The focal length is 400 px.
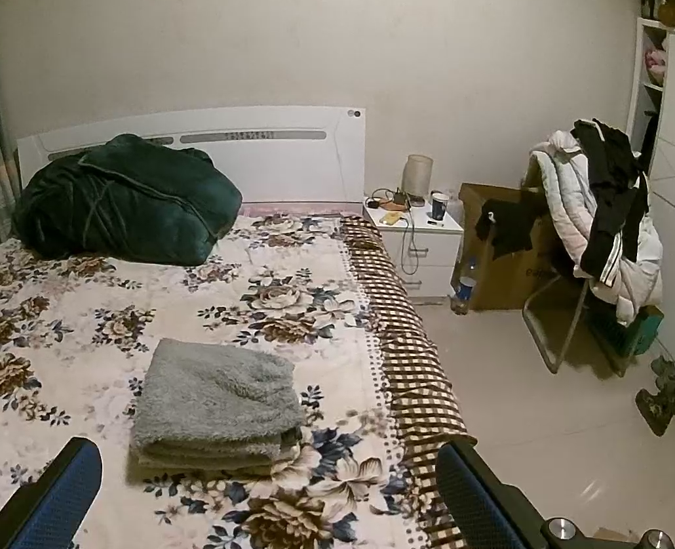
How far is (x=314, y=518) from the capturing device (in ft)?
2.30

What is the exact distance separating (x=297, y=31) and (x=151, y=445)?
6.724 ft

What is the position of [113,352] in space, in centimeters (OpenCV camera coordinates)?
(-64.5, 21.6, 104.0)

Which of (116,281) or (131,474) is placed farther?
(116,281)

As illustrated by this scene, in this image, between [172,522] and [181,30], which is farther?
[181,30]

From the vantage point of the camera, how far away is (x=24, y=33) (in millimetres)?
1507

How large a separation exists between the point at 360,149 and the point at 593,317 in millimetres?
1860

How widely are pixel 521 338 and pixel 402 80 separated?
163.1 cm

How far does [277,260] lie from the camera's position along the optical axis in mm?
1619

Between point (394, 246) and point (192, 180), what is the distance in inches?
42.16

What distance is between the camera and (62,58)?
5.461 feet

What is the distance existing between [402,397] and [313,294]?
544 mm

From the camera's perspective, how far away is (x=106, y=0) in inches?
61.94

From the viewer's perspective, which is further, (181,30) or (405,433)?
(181,30)

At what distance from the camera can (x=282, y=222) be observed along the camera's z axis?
196.2cm

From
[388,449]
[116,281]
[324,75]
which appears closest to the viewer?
[388,449]

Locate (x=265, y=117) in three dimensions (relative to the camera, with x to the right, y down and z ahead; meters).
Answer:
(-0.358, -0.850, 2.058)

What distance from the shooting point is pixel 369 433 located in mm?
901

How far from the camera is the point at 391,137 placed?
229.5 centimetres

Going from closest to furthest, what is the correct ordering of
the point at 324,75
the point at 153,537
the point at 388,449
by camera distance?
the point at 153,537
the point at 388,449
the point at 324,75

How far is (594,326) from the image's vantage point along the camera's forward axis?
7.698 feet

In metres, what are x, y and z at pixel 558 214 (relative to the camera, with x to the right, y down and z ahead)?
(1.189, -0.348, 1.944)

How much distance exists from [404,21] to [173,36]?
123.6 centimetres
